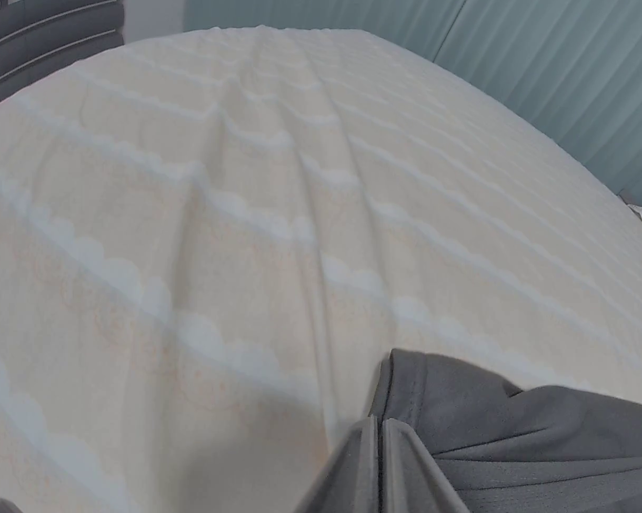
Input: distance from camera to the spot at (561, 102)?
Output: Around 36.6 inches.
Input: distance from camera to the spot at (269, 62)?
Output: Around 14.4 inches.
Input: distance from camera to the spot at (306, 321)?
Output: Around 5.3 inches.
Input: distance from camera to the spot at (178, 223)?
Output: Around 5.9 inches.
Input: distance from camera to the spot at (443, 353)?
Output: Around 5.4 inches.
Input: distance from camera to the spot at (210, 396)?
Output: Around 4.0 inches.
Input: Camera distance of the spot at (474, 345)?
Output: Around 5.7 inches.
